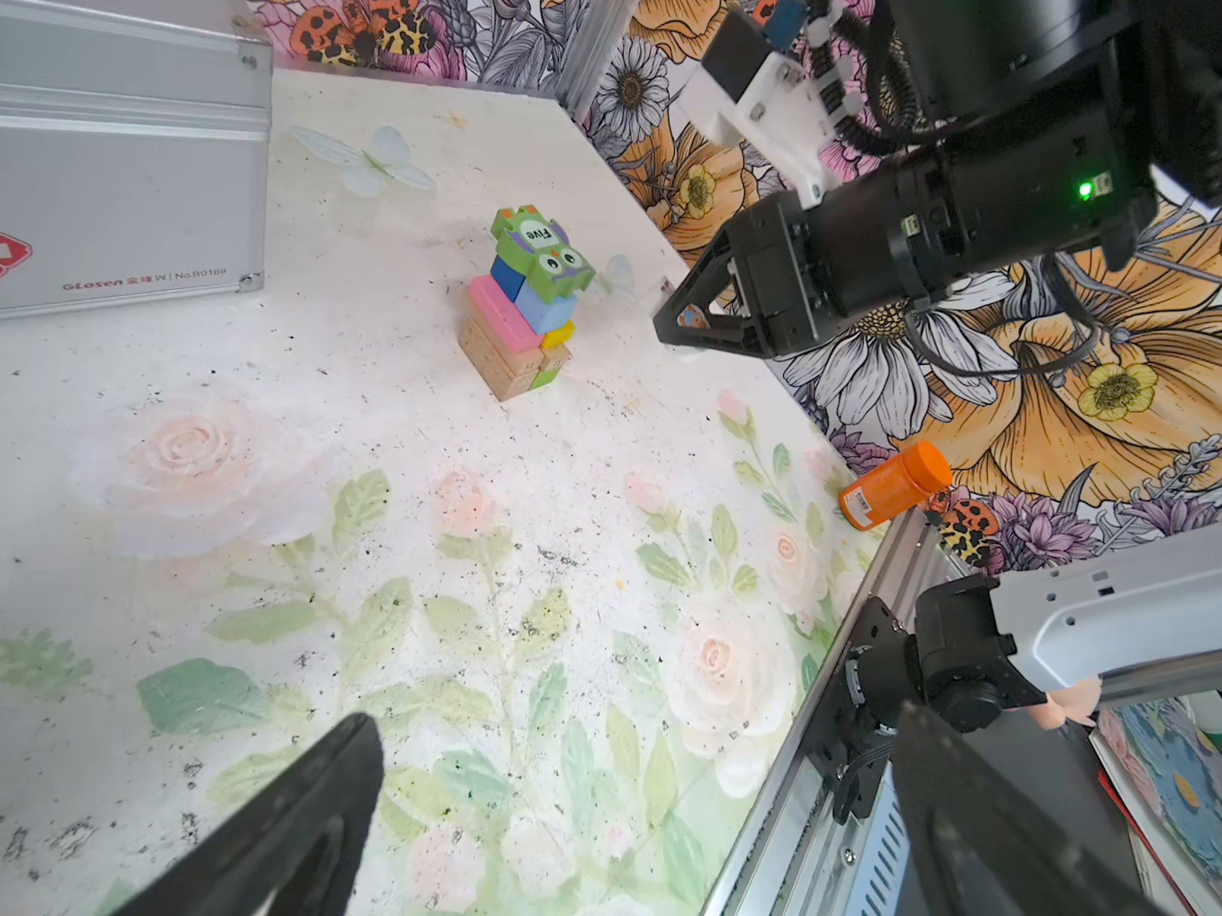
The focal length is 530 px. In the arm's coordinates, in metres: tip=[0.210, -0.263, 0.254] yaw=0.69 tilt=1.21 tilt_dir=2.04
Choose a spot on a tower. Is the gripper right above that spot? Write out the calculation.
Tower: pixel (526, 309)
Where the gripper would land: (382, 849)
Offset right in the image ≈ 0.003 m
Offset up in the image ≈ 0.306 m
Image right, in the arm's axes = (cos(yaw), sin(yaw)) = (cos(0.69), sin(0.69)) = (0.771, 0.637)
Image up, in the arm's axes = (-sin(yaw), cos(yaw)) = (-0.637, 0.771)
Move = offset right · image right + offset up · image up = 0.003 · (0.771, 0.637) + 0.306 · (-0.637, 0.771) = (-0.193, 0.238) m
Target = tip + move = (0.210, -0.263) + (-0.193, 0.238) = (0.017, -0.025) m
Distance to move = √((-0.193)² + 0.238²) = 0.306 m
Lined up (within 0.02 m)? 0.306 ≥ 0.02, so no
